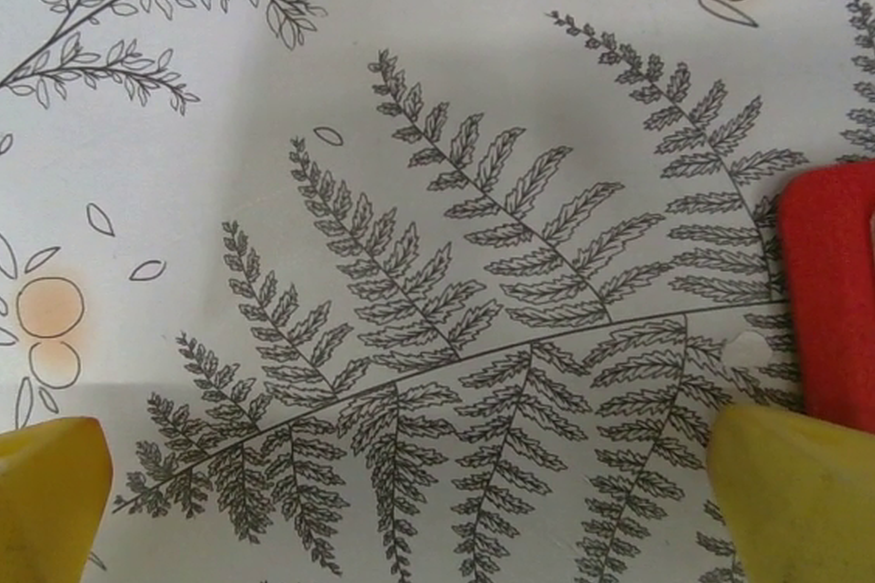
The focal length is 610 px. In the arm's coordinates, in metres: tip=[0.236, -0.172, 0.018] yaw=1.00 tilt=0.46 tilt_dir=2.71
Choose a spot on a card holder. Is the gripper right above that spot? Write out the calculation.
Card holder: pixel (833, 282)
Spot straight below the gripper: (410, 429)
Error right in the image ≈ 0.063 m
Error up in the image ≈ 0.025 m
Image right, in the arm's axes = (cos(yaw), sin(yaw)) = (cos(1.00), sin(1.00)) = (0.540, 0.841)
Image up, in the arm's axes = (-sin(yaw), cos(yaw)) = (-0.841, 0.540)
Move = error right * image right + error up * image up = 0.063 * (0.540, 0.841) + 0.025 * (-0.841, 0.540) = (0.013, 0.066) m
Goal = tip + move = (0.236, -0.172) + (0.013, 0.066) = (0.249, -0.106) m
Distance to move = sqrt(0.013^2 + 0.066^2) = 0.067 m
Lined up (within 0.02 m)? 0.067 >= 0.02, so no
